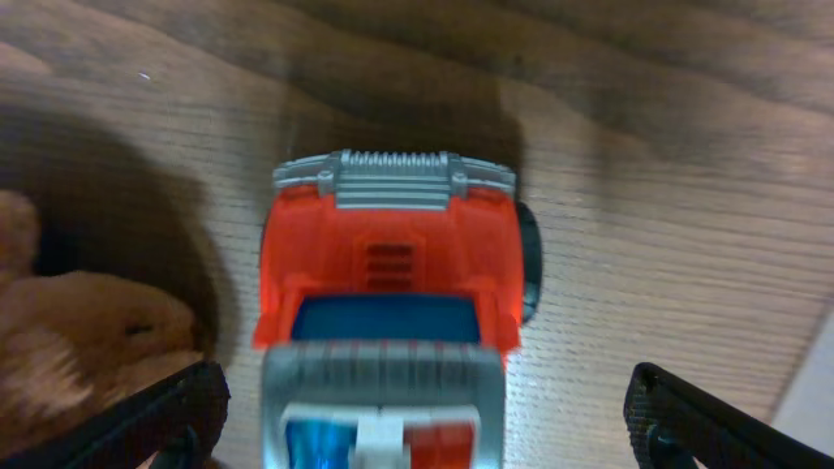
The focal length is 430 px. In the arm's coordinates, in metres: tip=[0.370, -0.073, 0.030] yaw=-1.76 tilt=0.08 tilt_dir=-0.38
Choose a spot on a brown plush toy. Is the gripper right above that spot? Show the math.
Brown plush toy: at (97, 331)
Going straight down, the gripper lands at: (414, 293)
Offset right in the picture ≈ -0.076 m
Offset up in the picture ≈ 0.008 m (measured parallel to the ground, though from here the point appears below the landing spot)
Picture right, in the arm's axes = (cos(yaw), sin(yaw)) = (cos(-1.76), sin(-1.76)) = (-0.188, -0.982)
Picture up, in the arm's axes = (-sin(yaw), cos(yaw)) = (0.982, -0.188)
Move = offset right * picture right + offset up * picture up = -0.076 * (-0.188, -0.982) + 0.008 * (0.982, -0.188) = (0.022, 0.073) m
New position = tip + move = (0.370, -0.073) + (0.022, 0.073) = (0.392, 0.000) m
Length of the move = sqrt(0.022^2 + 0.073^2) = 0.076 m
Lined up (within 0.02 m)? 0.076 >= 0.02, so no
